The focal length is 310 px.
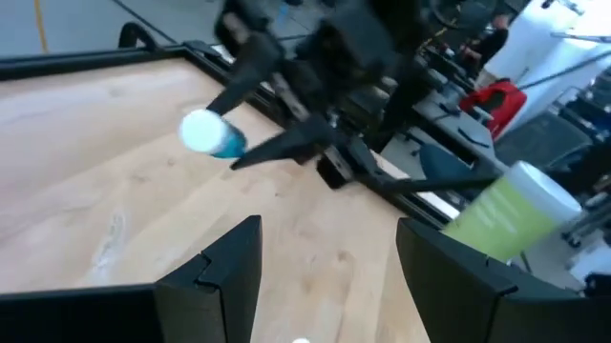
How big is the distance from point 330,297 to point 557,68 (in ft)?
19.366

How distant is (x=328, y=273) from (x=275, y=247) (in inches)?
3.14

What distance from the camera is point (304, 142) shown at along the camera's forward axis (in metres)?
0.236

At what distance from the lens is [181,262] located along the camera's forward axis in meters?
0.317

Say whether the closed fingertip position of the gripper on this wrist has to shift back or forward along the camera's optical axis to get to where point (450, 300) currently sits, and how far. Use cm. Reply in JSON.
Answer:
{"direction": "back", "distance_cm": 3.6}

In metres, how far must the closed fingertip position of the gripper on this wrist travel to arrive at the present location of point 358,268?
0.359

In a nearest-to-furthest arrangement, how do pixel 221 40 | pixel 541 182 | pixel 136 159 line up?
pixel 221 40
pixel 136 159
pixel 541 182

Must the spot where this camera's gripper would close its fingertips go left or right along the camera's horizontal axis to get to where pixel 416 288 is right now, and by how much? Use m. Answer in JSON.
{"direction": "right", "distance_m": 0.022}

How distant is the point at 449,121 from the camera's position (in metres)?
1.210

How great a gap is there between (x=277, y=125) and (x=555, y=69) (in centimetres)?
569.9

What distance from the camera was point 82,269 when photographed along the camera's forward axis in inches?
10.49

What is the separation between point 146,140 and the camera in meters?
0.417

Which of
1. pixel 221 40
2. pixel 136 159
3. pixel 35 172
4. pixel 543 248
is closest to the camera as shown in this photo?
pixel 221 40

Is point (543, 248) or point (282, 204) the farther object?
point (543, 248)

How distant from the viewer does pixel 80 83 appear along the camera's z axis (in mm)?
435

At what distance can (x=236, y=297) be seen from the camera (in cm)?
6.8

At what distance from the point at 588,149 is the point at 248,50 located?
561 millimetres

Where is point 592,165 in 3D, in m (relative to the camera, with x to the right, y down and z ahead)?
(0.454, -0.015, 0.489)

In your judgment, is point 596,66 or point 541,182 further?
point 596,66

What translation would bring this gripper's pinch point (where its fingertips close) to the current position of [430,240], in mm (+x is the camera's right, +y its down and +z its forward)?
(23, -1, -25)

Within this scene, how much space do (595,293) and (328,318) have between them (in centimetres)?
59.3

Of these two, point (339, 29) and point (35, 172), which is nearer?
point (339, 29)

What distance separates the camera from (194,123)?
0.548ft

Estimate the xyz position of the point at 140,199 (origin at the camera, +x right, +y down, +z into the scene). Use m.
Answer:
(-0.189, 0.028, 0.347)

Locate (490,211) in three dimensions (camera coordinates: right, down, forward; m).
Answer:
(0.289, 0.058, 0.487)

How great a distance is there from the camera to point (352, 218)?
0.529 metres

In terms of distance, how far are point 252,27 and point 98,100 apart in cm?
30.9
